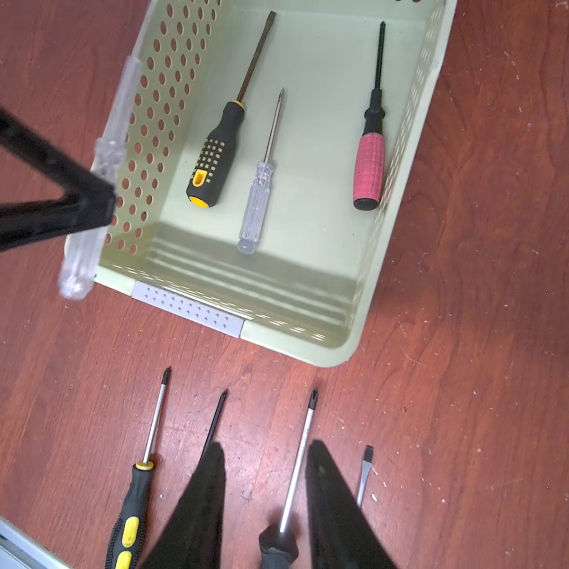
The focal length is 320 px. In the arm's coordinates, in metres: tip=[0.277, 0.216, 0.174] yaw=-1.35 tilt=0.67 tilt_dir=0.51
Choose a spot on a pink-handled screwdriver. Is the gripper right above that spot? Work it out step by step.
Pink-handled screwdriver: at (370, 155)
Going straight down, the gripper lands at: (320, 388)
Offset right in the picture ≈ 0.044 m
Offset up in the picture ≈ 0.168 m
Picture right, in the arm's axes = (cos(yaw), sin(yaw)) = (cos(-1.35), sin(-1.35)) = (0.219, -0.976)
Picture up, in the arm's axes = (-sin(yaw), cos(yaw)) = (0.976, 0.219)
Move = offset right × picture right + offset up × picture up = 0.044 × (0.219, -0.976) + 0.168 × (0.976, 0.219) = (0.174, -0.006) m
New position = tip + move = (0.277, 0.216) + (0.174, -0.006) = (0.451, 0.210) m
Distance to move = √(0.174² + (-0.006)²) = 0.174 m
Lined up (within 0.02 m)? 0.174 ≥ 0.02, so no
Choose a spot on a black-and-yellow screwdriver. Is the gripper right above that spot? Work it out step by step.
Black-and-yellow screwdriver: at (218, 151)
Going straight down, the gripper lands at: (320, 388)
Offset right in the picture ≈ -0.081 m
Offset up in the picture ≈ 0.185 m
Picture right, in the arm's axes = (cos(yaw), sin(yaw)) = (cos(-1.35), sin(-1.35)) = (0.219, -0.976)
Picture up, in the arm's axes = (-sin(yaw), cos(yaw)) = (0.976, 0.219)
Move = offset right × picture right + offset up × picture up = -0.081 × (0.219, -0.976) + 0.185 × (0.976, 0.219) = (0.163, 0.120) m
New position = tip + move = (0.277, 0.216) + (0.163, 0.120) = (0.440, 0.336) m
Distance to move = √(0.163² + 0.120²) = 0.202 m
Lined up (within 0.02 m)? 0.202 ≥ 0.02, so no
